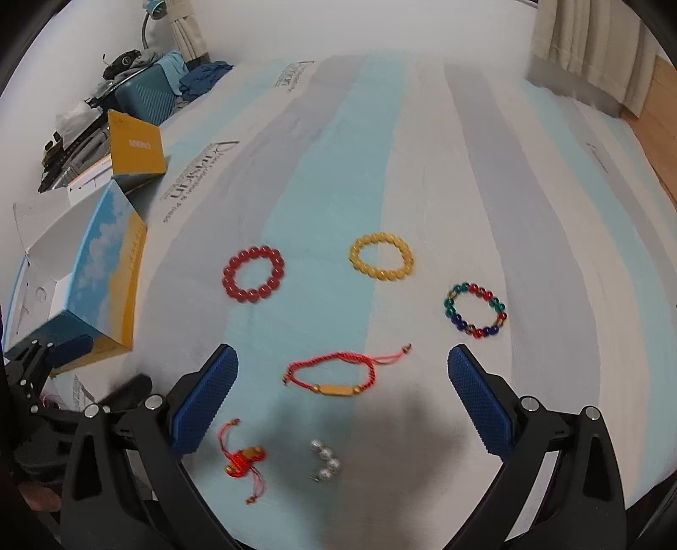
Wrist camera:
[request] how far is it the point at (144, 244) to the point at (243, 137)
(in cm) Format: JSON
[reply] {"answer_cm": 32.1}
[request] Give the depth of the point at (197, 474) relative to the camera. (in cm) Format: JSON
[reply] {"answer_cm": 17.1}
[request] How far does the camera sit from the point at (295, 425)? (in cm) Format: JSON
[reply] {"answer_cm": 20.2}
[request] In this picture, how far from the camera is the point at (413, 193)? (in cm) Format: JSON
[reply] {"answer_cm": 34.8}
